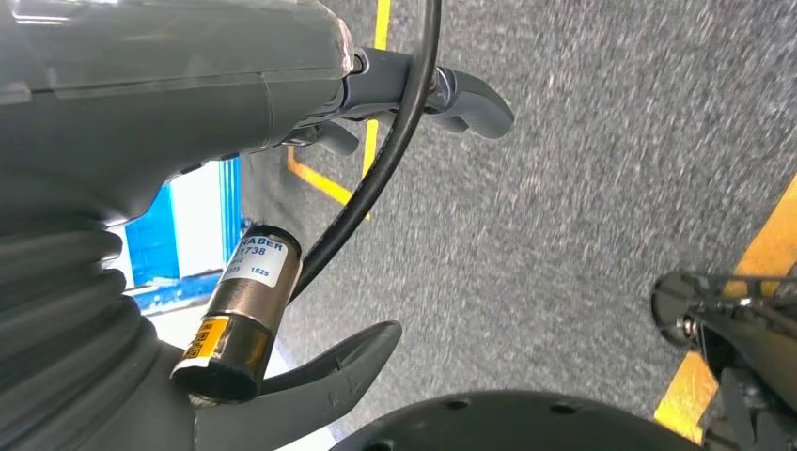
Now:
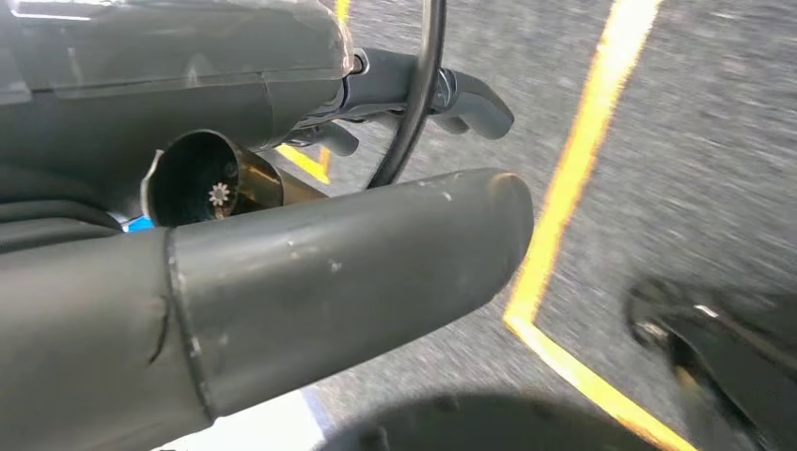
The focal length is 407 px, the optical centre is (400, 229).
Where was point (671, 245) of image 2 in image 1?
[690, 236]
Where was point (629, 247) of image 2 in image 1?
[647, 243]
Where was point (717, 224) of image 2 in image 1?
[734, 208]
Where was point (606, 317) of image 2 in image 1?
[634, 318]
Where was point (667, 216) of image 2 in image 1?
[682, 207]
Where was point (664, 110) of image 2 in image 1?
[663, 103]
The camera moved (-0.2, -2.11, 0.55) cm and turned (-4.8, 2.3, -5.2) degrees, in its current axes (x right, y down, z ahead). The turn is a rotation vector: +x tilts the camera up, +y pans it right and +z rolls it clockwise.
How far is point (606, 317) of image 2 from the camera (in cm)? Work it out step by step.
Same point in image 1: (634, 318)
Lens distortion: small
Without the rotation = (634, 318) rotated by (4.8, -2.3, 5.2) degrees = (602, 301)
Parallax in y = 301 − 317 = -16 px
Pixels from centre = 301 − 229 = 72 px
Depth = (focal length × move down − pixels from centre × move ahead) / parallax = (407 × (-2.11) − 72 × 0.55) / (-16) = (-858.77 − 39.6) / (-16) = -898.37 / (-16) = 56.1 cm
